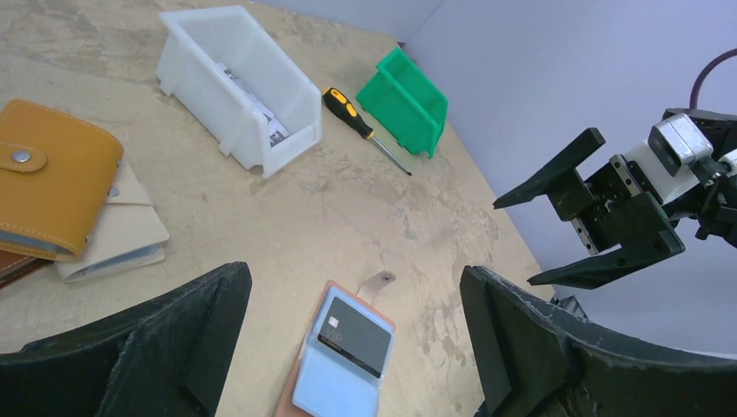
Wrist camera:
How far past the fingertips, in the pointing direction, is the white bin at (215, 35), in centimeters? 36.1
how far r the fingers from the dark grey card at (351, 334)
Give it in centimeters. 27.5
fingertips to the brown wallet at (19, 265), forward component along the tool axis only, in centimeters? 6.0
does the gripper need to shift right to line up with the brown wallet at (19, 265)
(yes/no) No
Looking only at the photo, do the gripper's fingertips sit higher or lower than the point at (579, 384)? Higher
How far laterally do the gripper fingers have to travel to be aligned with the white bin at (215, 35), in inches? 6.9 to the left
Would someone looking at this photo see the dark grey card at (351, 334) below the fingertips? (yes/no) Yes
